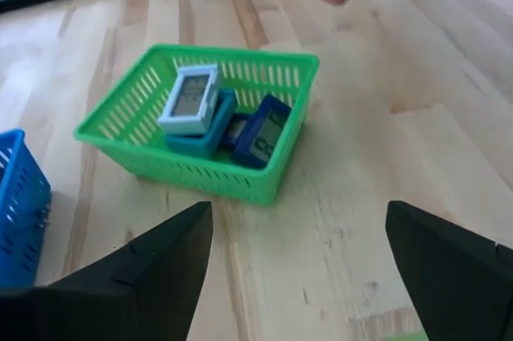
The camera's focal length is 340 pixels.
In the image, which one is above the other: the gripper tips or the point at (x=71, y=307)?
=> the gripper tips
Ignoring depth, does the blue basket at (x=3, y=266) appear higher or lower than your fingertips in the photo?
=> lower
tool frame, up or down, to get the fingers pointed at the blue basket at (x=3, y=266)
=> down
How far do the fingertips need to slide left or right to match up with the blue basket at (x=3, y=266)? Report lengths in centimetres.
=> 16.9 to the left
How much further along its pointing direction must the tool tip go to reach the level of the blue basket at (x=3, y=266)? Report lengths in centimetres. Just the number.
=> 6.9
